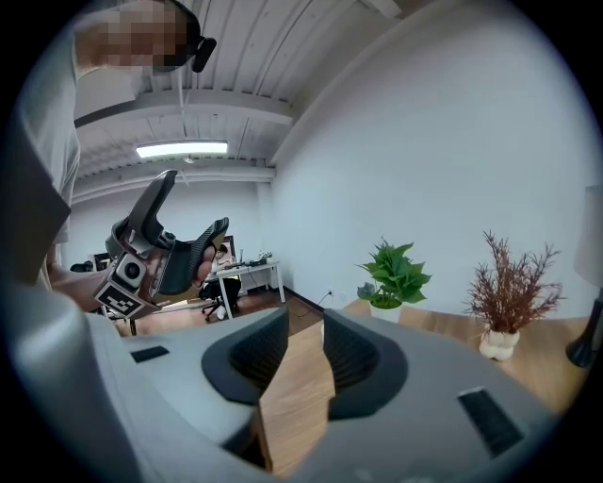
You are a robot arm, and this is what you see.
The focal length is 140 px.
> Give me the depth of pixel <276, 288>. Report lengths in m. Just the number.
3.53
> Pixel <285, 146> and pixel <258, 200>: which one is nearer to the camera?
pixel <285, 146>
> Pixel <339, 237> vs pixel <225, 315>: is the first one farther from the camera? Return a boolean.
False
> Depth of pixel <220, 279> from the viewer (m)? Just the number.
2.07
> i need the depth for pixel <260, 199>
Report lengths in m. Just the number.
3.22
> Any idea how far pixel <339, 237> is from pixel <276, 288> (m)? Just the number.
2.56
